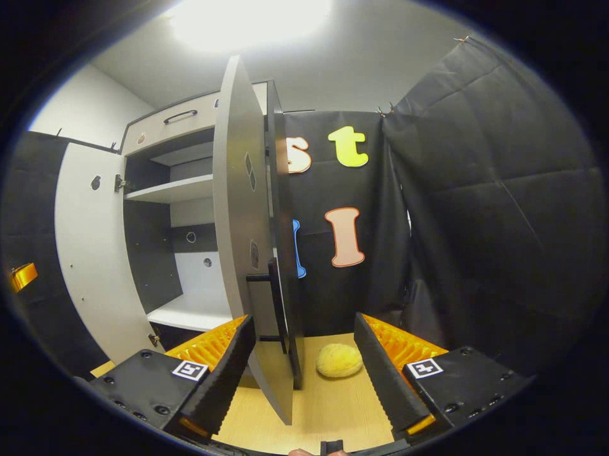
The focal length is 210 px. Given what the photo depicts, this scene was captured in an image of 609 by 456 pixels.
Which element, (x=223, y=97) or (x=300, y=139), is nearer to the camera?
(x=223, y=97)

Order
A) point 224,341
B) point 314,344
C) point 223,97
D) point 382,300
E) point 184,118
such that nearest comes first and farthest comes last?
1. point 224,341
2. point 223,97
3. point 184,118
4. point 314,344
5. point 382,300

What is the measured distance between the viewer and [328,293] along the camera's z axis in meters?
0.923

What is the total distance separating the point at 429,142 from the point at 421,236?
1.464 ft

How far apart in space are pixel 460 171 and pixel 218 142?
66.9 cm

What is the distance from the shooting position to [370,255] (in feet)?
3.091

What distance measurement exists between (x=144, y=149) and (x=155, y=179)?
16.3cm

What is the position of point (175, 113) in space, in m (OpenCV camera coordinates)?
(-0.375, -0.382, 0.418)

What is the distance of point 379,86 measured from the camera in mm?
996

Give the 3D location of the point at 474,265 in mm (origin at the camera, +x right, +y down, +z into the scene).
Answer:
(536, 130, 470)

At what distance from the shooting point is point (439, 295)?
2.150 ft

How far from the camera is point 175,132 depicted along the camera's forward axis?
41.8 cm

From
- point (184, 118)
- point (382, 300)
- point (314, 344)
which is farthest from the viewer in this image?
point (382, 300)

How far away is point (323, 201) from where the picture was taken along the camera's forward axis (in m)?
0.932

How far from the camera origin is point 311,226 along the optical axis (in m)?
0.921

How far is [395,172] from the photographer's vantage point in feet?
3.028

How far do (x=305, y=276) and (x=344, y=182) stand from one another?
53.5 cm

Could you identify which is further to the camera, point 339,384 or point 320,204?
point 320,204

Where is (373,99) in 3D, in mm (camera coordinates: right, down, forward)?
(450, -954, 1034)

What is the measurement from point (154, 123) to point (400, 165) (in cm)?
103.4

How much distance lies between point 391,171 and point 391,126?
0.300 metres

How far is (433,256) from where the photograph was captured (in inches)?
27.50

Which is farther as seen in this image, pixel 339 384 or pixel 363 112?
pixel 363 112
